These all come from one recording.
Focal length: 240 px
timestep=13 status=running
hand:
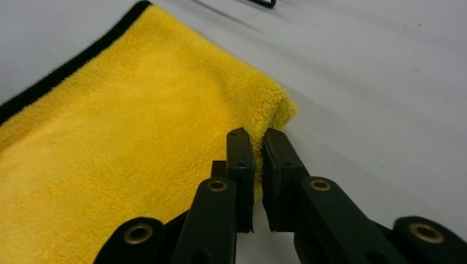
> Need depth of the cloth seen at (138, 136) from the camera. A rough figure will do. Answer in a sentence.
Measured from the camera, the cloth seen at (138, 136) is 137 mm away.
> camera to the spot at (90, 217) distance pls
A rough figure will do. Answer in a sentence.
From the lens, the spot at (90, 217) is about 103 mm away.
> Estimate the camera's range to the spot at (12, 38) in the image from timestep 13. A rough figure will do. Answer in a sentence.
The distance from the camera to the spot at (12, 38) in the image from timestep 13 comes out to 234 mm.
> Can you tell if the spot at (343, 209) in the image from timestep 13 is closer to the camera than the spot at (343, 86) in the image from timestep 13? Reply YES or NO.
YES
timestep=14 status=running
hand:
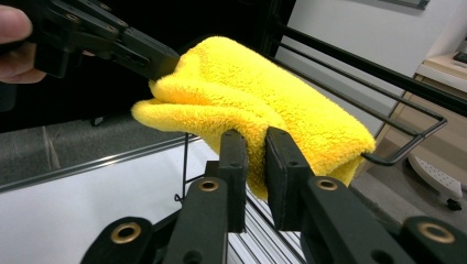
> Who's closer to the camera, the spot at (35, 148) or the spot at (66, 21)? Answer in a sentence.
In the comparison between the spot at (35, 148) and the spot at (66, 21), the closer to the camera is the spot at (66, 21).
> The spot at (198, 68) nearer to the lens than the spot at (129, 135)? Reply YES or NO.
YES
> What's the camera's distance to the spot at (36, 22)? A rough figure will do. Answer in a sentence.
The depth of the spot at (36, 22) is 134 mm.
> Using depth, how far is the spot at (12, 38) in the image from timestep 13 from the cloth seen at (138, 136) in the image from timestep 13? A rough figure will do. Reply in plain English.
Straight-line distance, the spot at (12, 38) in the image from timestep 13 to the cloth seen at (138, 136) in the image from timestep 13: 211 mm.
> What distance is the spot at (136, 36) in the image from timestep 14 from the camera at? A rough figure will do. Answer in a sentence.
The distance from the camera to the spot at (136, 36) in the image from timestep 14 is 158 mm.
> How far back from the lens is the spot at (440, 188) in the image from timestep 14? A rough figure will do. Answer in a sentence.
Seen from the camera, the spot at (440, 188) in the image from timestep 14 lies at a depth of 1374 mm.
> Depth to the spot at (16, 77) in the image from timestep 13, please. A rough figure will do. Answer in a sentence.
The camera is separated from the spot at (16, 77) in the image from timestep 13 by 202 mm.
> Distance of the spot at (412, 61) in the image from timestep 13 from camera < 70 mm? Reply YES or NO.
NO
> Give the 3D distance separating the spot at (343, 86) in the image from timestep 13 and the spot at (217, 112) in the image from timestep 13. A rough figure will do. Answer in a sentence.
A straight line from the spot at (343, 86) in the image from timestep 13 to the spot at (217, 112) in the image from timestep 13 would be 79 mm long.
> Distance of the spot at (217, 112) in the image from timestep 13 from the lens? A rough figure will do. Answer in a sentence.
The depth of the spot at (217, 112) in the image from timestep 13 is 135 mm.
